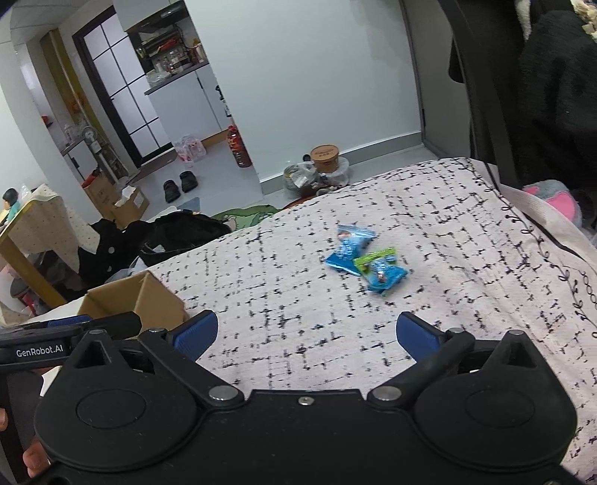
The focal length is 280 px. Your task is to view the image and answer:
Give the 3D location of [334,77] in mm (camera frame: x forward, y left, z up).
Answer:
(1119, -132, 781)

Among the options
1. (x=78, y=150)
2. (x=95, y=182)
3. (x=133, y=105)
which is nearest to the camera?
(x=95, y=182)

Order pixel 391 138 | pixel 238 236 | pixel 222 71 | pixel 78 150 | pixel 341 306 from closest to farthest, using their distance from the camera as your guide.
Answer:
pixel 341 306 < pixel 238 236 < pixel 222 71 < pixel 391 138 < pixel 78 150

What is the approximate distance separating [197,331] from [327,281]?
0.237 meters

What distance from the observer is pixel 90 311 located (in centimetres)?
32.2

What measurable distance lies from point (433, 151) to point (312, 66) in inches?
29.57

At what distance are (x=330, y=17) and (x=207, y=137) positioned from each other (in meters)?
1.712

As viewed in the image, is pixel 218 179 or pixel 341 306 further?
pixel 218 179

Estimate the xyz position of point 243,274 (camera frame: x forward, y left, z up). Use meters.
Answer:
(0.396, 0.092, -0.042)

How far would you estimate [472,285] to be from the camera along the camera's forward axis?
0.781ft

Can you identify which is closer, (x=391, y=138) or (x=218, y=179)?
(x=391, y=138)

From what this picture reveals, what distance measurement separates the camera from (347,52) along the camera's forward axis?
1036 millimetres

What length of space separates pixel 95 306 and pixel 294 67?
3.888 feet

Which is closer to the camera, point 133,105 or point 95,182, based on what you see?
point 95,182

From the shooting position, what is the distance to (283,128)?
1.263 metres

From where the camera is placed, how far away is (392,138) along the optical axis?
1.364 m

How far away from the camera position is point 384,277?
0.283 metres

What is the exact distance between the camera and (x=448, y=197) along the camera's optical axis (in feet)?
1.158

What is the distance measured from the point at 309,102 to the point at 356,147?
0.351m

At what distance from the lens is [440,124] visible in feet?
3.735

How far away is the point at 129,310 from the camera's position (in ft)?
1.140

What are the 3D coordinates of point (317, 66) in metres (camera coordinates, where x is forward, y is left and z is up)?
(1.076, -0.051, 0.811)

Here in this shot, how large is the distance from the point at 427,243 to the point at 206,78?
2.380 m
